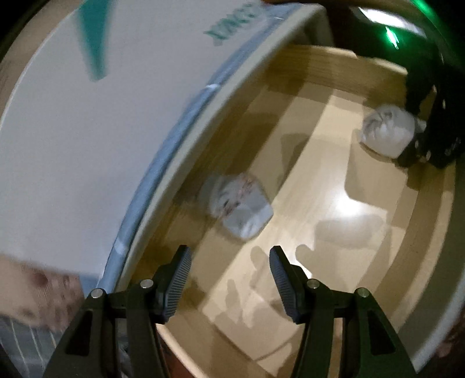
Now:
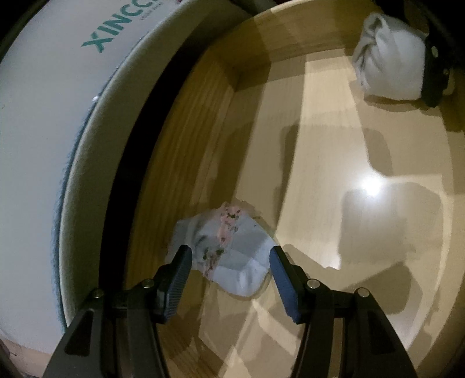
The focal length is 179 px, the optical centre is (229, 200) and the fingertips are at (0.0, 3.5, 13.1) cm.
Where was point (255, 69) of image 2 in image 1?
[290, 79]
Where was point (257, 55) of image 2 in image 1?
[297, 70]
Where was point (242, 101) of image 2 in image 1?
[271, 100]
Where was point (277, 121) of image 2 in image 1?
[294, 127]
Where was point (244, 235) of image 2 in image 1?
[253, 198]
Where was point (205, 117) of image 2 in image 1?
[242, 103]
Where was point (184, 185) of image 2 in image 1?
[212, 147]
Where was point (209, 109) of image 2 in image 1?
[247, 97]
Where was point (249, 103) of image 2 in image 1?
[278, 105]
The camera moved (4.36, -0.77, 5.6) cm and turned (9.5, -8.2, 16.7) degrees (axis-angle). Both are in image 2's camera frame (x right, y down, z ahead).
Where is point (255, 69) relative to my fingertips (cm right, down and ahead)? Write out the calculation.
In image 1: (290, 79)
Lens distortion: too large to triangulate
Estimated depth ~ 20.1 cm
Right of the camera ~ 3.7 cm
Down from the camera ~ -18.6 cm
From the fingertips = (right, down, depth) - fingertips = (3.7, -18.6, 20.1) - (0.0, 3.5, 13.1) = (3.7, -22.1, 7.0) cm
Between the fingers? no
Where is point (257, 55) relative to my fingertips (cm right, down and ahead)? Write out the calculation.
In image 1: (297, 70)
Lens distortion: too large to triangulate
Estimated depth ~ 18.5 cm
Right of the camera ~ 3.8 cm
Down from the camera ~ -20.2 cm
From the fingertips = (right, down, depth) - fingertips = (3.8, -20.2, 18.5) - (0.0, 3.5, 13.1) = (3.8, -23.7, 5.4) cm
Between the fingers? no
